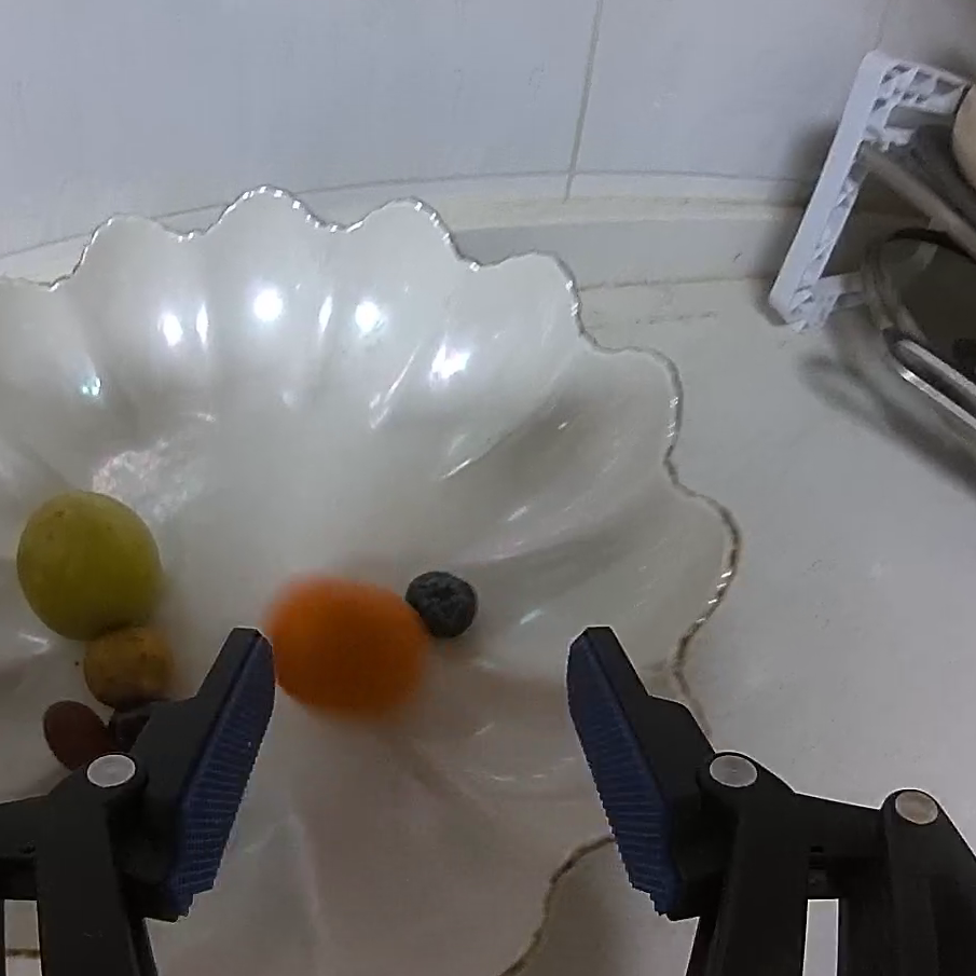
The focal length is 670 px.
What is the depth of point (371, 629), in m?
0.18
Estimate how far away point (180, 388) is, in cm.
26.6
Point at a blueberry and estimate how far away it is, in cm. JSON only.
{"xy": [443, 599], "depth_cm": 20.7}
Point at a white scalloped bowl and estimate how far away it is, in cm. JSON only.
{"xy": [300, 395], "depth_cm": 27.1}
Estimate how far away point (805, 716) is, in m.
0.20
